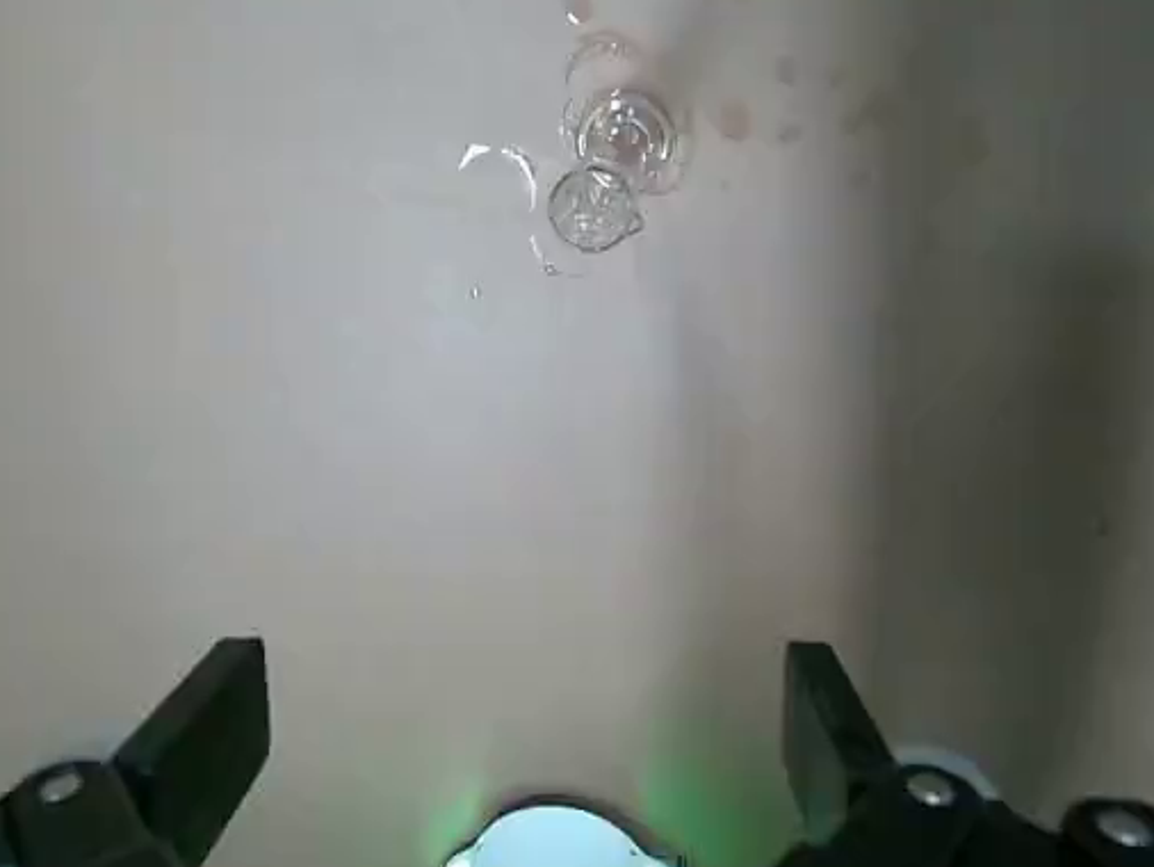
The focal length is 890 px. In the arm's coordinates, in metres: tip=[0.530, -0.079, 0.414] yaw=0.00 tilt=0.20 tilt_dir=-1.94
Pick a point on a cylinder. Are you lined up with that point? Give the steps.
Cylinder: pixel (616, 154)
Where the gripper would land: (625, 241)
Error right in the image ≈ -0.005 m
Error up in the image ≈ 0.053 m
Image right, in the arm's axes = (cos(yaw), sin(yaw)) = (cos(0.00), sin(0.00)) = (1.000, 0.000)
Image up, in the arm's axes = (-sin(yaw), cos(yaw)) = (0.000, 1.000)
Move = error right · image right + error up · image up = -0.005 · (1.000, 0.000) + 0.053 · (0.000, 1.000) = (-0.005, 0.053) m
Target = tip + move = (0.530, -0.079) + (-0.005, 0.053) = (0.525, -0.026) m
Distance to move = √((-0.005)² + 0.053²) = 0.053 m
Lined up (within 0.02 m)? 0.053 ≥ 0.02, so no
